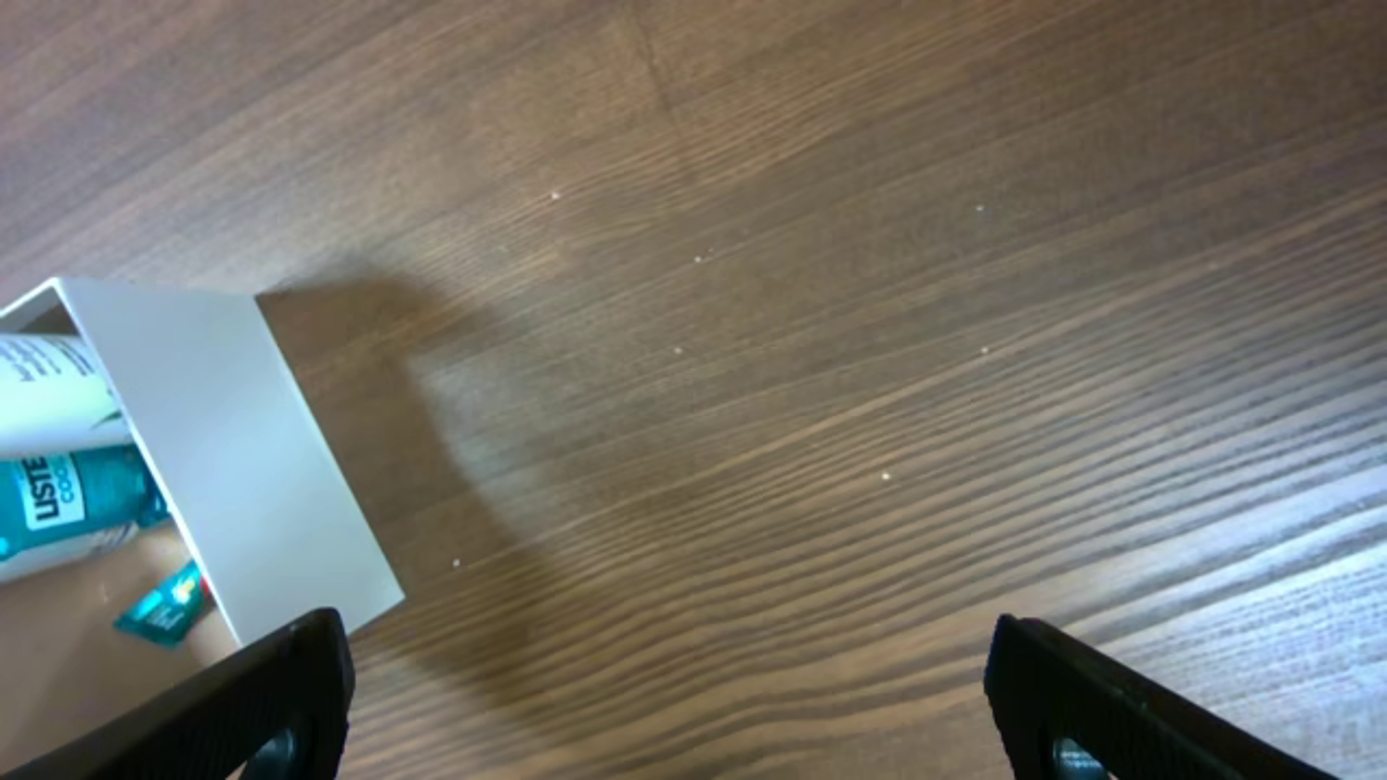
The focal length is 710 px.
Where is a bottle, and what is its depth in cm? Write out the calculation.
Pixel: (59, 410)
Endpoints: (66, 336), (66, 449)
Span in pixels = 449 − 336 = 113 px
Real span ≈ 4.7 cm
Distance = focal length × real span ÷ span in pixels = 710 × 4.7 ÷ 113 = 29.5 cm
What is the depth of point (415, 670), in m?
0.374
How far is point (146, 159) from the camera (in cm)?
38.5
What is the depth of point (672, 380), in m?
0.344
